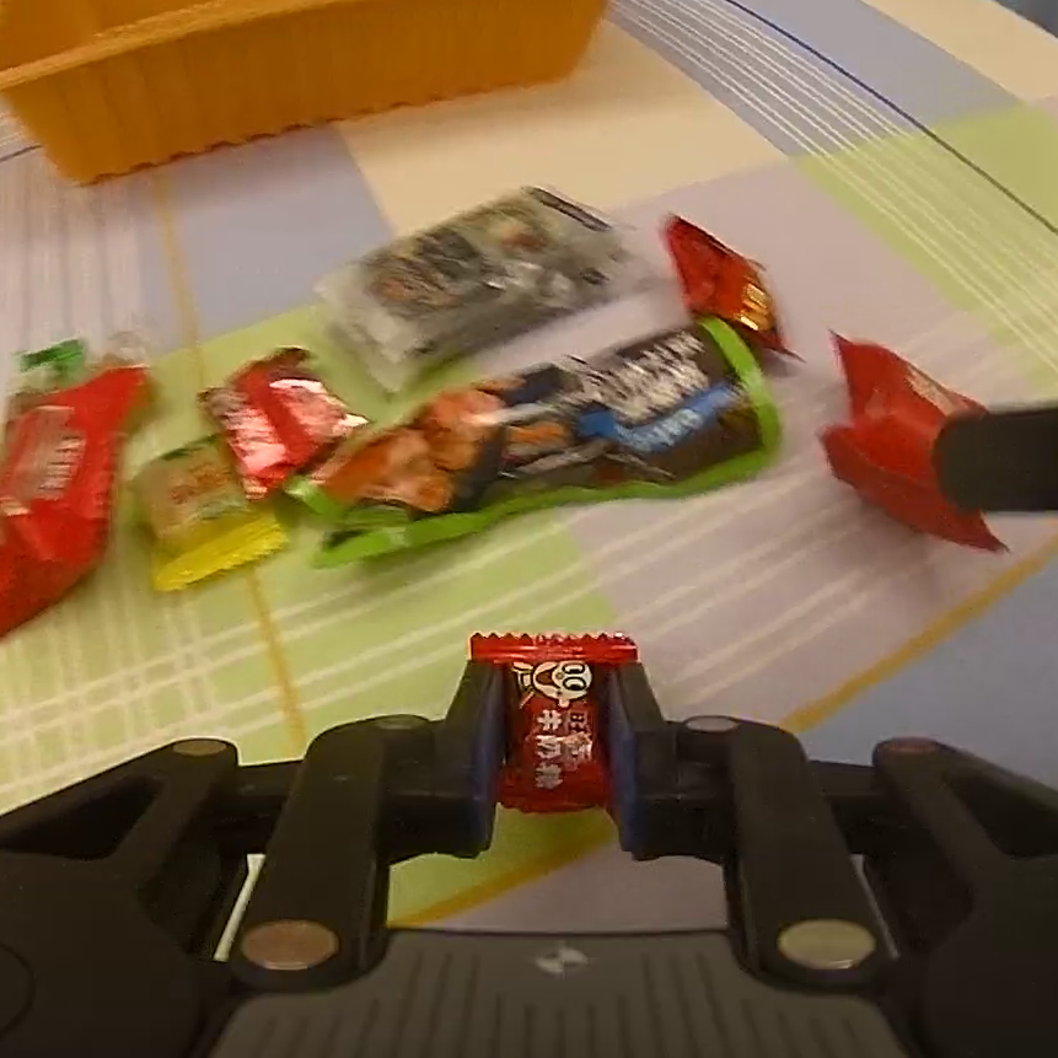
Q: Does the orange tray at pixel <203, 22> appear somewhere other than right of the photo's centre?
A: yes
Q: If a hand at the photo's centre retreats from the red bag at pixel <900, 411>, does it go right or left?
A: left
